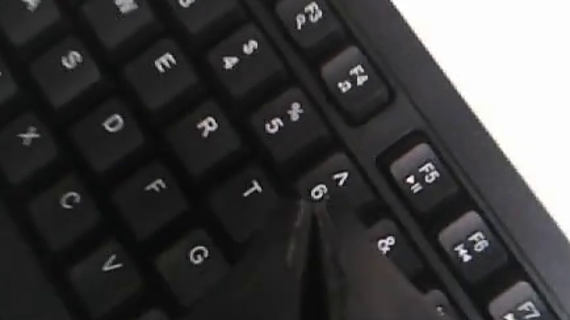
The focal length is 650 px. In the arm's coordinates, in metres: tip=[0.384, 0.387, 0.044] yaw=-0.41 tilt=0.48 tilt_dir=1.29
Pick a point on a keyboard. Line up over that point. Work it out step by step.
Keyboard: pixel (142, 46)
Where the gripper would land: (316, 259)
Error right in the image ≈ -0.043 m
Error up in the image ≈ 0.050 m
Image right, in the arm's axes = (cos(yaw), sin(yaw)) = (cos(-0.41), sin(-0.41)) = (0.917, -0.399)
Image up, in the arm's axes = (-sin(yaw), cos(yaw)) = (0.399, 0.917)
Move = error right × image right + error up × image up = -0.043 × (0.917, -0.399) + 0.050 × (0.399, 0.917) = (-0.019, 0.063) m
Target = tip + move = (0.384, 0.387) + (-0.019, 0.063) = (0.365, 0.450) m
Distance to move = √((-0.019)² + 0.063²) = 0.066 m
Lined up to begin with (within 0.02 m)? 0.066 ≥ 0.02, so no
